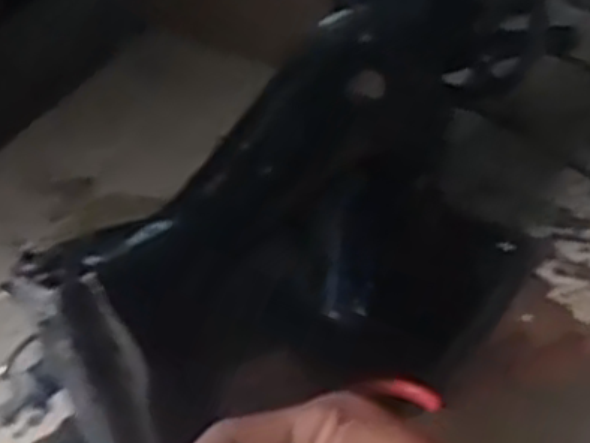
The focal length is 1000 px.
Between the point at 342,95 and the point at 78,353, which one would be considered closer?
the point at 78,353

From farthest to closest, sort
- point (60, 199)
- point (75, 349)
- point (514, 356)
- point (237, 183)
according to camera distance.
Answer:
point (60, 199), point (514, 356), point (237, 183), point (75, 349)

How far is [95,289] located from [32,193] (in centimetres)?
35.8

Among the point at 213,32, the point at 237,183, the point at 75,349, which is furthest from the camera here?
the point at 213,32

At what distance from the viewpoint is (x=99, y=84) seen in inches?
32.02

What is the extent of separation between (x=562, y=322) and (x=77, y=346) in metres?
0.314

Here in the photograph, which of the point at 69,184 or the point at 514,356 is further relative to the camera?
the point at 69,184

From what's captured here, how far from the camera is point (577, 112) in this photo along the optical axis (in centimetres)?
75.2

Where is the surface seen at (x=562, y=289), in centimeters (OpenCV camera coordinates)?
(16.7, 4.3, 63.3)

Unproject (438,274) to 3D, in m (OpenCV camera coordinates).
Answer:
(0.090, 0.034, 0.635)

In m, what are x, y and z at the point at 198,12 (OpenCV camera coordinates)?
(-0.082, -0.177, 0.845)

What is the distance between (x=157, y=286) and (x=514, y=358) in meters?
0.237

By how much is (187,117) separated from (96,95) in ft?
0.254

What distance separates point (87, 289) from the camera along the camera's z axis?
413mm

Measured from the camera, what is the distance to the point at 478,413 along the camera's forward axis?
1.869ft

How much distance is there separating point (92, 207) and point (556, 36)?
15.65 inches

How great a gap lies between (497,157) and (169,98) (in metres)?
0.273

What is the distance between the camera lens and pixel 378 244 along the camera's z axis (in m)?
0.618

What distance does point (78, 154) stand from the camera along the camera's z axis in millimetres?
765

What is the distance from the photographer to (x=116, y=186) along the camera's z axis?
29.51 inches

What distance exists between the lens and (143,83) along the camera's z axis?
2.699ft

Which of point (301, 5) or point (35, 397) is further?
point (301, 5)

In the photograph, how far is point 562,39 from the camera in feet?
2.707
